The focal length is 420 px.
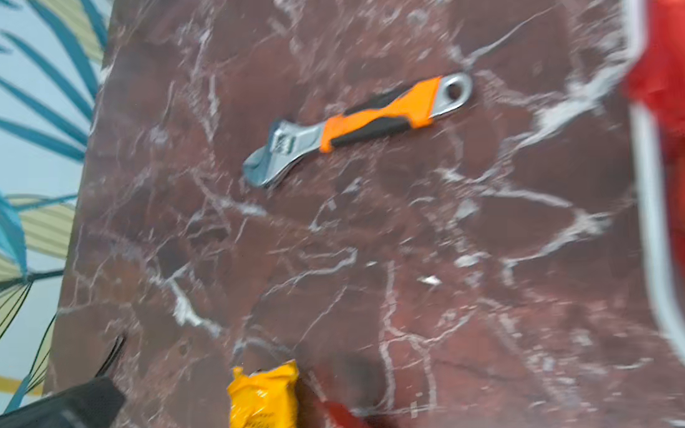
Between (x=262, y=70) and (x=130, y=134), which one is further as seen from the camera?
(x=130, y=134)

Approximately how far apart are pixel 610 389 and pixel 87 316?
1.689 ft

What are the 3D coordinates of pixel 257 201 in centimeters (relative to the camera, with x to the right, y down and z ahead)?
(-7.1, -0.9, 38.2)

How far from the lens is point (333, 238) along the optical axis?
327mm

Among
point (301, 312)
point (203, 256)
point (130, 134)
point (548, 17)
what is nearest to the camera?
point (548, 17)

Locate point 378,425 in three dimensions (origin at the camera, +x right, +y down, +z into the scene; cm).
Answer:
(2.5, 13.4, 27.5)

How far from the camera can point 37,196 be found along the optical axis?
1.931ft

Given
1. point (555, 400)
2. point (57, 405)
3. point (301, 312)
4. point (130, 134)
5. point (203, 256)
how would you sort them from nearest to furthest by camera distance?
point (57, 405) < point (555, 400) < point (301, 312) < point (203, 256) < point (130, 134)

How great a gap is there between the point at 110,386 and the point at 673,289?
0.242 metres

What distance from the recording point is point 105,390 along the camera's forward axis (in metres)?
0.198

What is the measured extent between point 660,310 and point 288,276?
0.259m

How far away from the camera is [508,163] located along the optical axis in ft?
0.848

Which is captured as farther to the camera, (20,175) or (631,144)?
(20,175)

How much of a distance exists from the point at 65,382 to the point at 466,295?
0.468 m

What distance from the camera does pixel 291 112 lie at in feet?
1.243

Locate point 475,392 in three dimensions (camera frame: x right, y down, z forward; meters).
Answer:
(0.082, 0.102, 0.242)

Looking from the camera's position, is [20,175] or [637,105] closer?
[637,105]

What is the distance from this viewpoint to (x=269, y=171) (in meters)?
0.361

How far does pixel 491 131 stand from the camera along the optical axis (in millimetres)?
270

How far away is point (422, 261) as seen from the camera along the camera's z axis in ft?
0.918

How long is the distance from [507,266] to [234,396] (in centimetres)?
20.9

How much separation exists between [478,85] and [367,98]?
8.9 cm

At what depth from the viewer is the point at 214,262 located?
39.8 centimetres
